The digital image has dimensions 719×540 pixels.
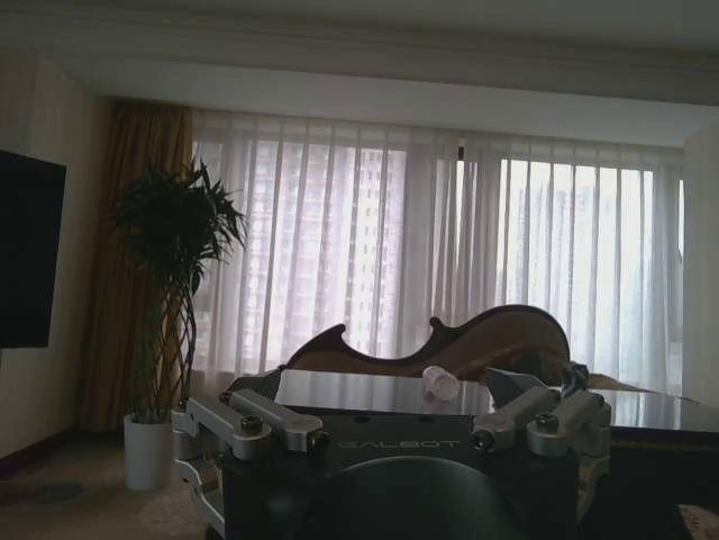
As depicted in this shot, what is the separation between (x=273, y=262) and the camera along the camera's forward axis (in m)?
3.164

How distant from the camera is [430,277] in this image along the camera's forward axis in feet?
10.547

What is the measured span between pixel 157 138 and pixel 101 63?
646mm

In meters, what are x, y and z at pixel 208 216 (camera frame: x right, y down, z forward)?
(-0.797, -0.304, 2.296)

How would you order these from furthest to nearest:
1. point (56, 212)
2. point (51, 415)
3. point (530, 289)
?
point (530, 289) → point (51, 415) → point (56, 212)

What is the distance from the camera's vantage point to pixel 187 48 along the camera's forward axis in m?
2.340

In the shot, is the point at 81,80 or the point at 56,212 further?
the point at 81,80

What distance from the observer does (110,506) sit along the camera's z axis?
6.856 ft

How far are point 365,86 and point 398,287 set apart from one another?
1369 millimetres

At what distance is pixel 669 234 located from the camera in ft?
10.909

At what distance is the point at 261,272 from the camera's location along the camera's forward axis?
124.39 inches

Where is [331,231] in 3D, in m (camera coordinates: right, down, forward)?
(-0.217, -0.317, 3.197)

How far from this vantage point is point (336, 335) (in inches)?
101.33

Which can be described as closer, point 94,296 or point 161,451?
point 161,451

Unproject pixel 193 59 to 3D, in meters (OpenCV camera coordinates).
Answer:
(-0.896, -1.149, 2.344)

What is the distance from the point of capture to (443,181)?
326.5 cm

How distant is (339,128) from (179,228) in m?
1.459

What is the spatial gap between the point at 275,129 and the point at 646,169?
2.803m

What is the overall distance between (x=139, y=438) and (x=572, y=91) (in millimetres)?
2934

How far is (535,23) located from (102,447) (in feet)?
11.460

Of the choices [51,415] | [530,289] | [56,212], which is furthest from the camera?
[530,289]

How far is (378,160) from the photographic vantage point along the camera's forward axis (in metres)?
3.245

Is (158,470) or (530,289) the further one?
(530,289)
